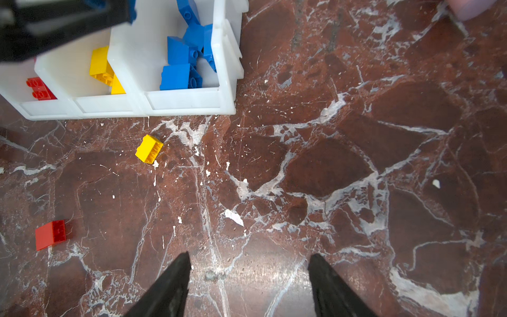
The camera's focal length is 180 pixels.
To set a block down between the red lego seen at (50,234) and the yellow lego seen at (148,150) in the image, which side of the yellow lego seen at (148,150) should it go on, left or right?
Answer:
left
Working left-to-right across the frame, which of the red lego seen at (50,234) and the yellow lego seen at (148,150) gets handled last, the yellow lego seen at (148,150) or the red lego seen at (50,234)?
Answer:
the yellow lego
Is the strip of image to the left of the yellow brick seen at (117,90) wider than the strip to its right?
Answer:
no
